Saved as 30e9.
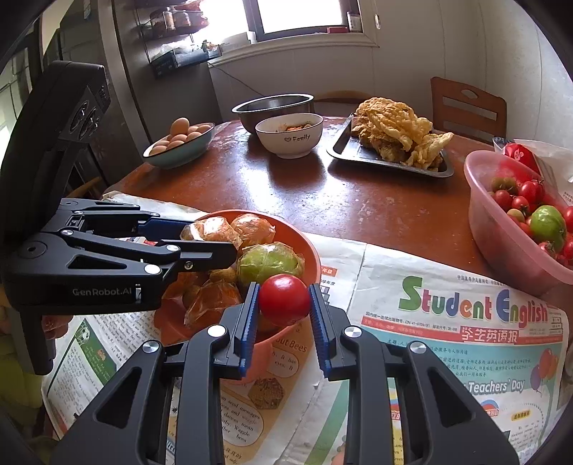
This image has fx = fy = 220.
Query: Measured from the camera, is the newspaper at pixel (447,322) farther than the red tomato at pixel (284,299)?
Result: Yes.
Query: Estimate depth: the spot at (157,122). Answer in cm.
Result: 72.5 cm.
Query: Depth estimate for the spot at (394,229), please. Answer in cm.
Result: 21.0 cm.
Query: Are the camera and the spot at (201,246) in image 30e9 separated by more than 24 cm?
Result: No.
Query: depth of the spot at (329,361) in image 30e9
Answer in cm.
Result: 6.8 cm.
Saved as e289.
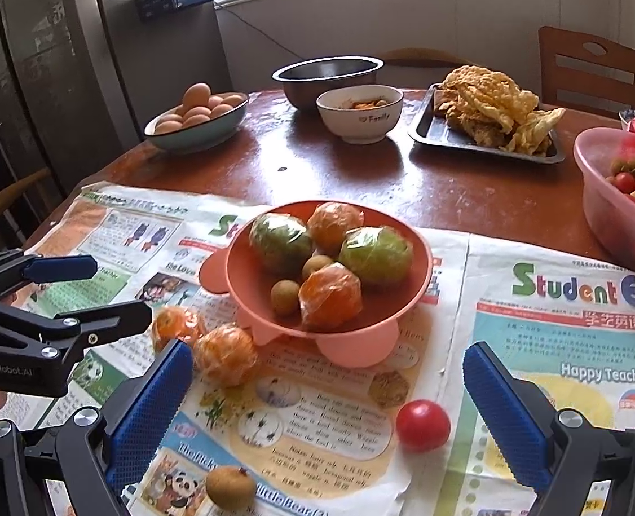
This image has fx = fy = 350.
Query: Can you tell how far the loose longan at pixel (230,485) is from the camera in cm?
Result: 14.0 cm.
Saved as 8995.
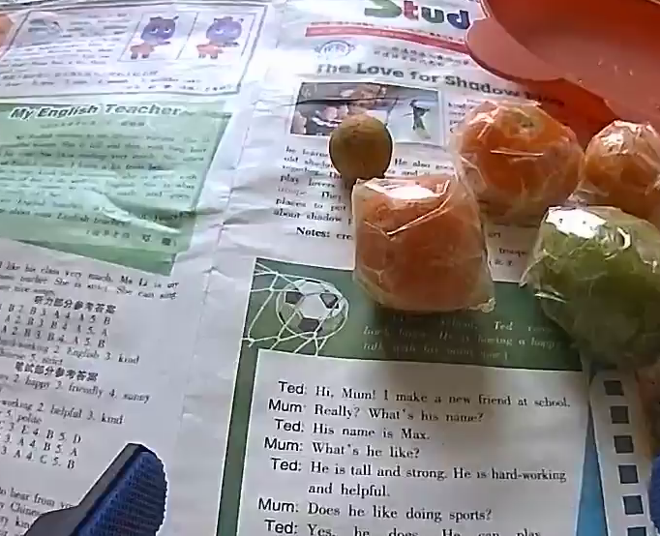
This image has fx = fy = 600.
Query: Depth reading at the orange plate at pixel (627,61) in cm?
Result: 27.7 cm.
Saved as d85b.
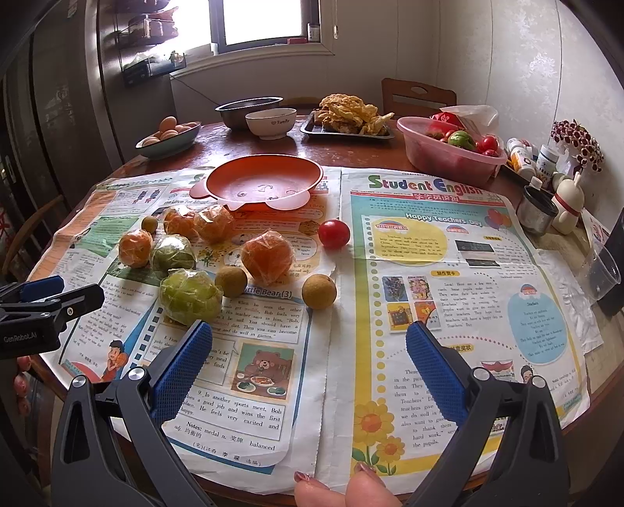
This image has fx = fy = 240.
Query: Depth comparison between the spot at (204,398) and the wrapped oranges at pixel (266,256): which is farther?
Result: The wrapped oranges at pixel (266,256).
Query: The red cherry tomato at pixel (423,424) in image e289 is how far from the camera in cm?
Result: 15.1 cm.
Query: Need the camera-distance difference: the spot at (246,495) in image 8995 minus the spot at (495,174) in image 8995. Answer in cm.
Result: -4.7 cm.
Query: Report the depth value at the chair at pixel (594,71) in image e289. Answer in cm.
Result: 70.3 cm.
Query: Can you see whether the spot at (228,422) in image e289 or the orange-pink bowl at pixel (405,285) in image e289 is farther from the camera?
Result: The orange-pink bowl at pixel (405,285) in image e289.
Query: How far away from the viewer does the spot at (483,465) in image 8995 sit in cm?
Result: 14.9 cm.
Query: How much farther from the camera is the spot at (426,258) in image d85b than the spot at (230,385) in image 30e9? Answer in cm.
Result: 8.7 cm.
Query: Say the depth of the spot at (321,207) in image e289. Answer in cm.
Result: 26.7 cm.
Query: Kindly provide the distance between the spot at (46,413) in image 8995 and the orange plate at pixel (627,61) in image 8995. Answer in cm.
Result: 30.9 cm.
